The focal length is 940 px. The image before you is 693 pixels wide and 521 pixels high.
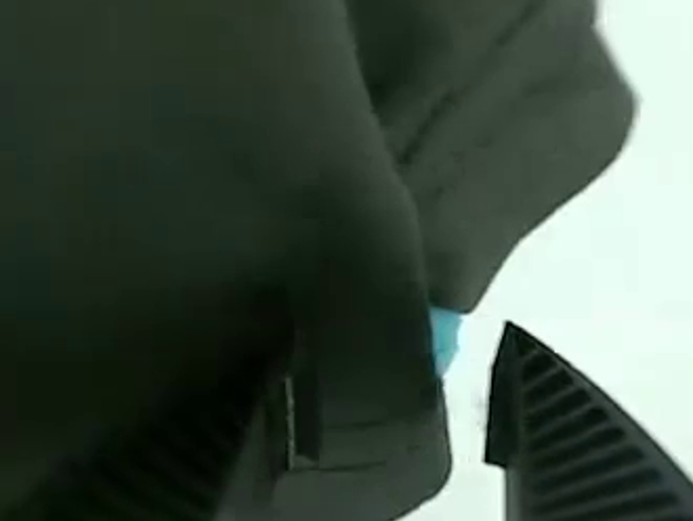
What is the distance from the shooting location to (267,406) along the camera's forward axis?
0.386 feet

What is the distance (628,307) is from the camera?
0.18m

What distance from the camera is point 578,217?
173mm

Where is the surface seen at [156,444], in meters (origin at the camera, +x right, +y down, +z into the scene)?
(-0.021, 0.020, 0.106)

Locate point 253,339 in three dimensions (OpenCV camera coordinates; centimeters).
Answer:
(-1.2, 1.0, 12.5)

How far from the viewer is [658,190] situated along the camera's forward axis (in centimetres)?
17.2

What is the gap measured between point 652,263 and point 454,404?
4.6cm

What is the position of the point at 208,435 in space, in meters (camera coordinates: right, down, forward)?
(-0.015, 0.020, 0.108)

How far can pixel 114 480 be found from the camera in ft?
0.33

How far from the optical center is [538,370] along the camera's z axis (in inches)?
4.67

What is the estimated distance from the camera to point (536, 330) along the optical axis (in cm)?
18.0

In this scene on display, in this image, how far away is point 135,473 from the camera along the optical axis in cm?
10.1

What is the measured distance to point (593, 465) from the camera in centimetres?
10.1
